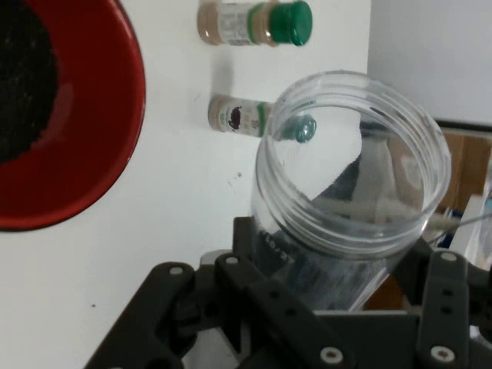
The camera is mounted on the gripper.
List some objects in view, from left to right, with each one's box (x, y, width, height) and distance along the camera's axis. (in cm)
1. red bowl: [0, 0, 145, 230], 31.2 cm
2. spice bottle: [198, 0, 114, 46], 38.9 cm
3. spice bottle: [208, 95, 108, 48], 45.5 cm

